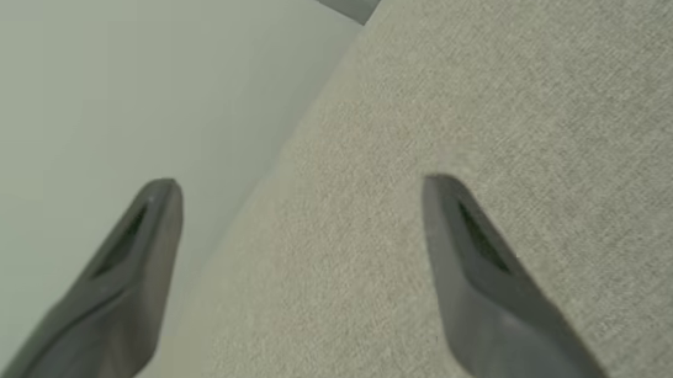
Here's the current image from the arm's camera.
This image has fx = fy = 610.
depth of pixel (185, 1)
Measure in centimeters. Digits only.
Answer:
70
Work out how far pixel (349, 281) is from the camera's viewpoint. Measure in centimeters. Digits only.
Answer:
31
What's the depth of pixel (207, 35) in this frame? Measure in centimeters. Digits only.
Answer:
72
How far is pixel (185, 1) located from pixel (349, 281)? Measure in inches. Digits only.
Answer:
20
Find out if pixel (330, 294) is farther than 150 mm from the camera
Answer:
Yes
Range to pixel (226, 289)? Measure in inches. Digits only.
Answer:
18
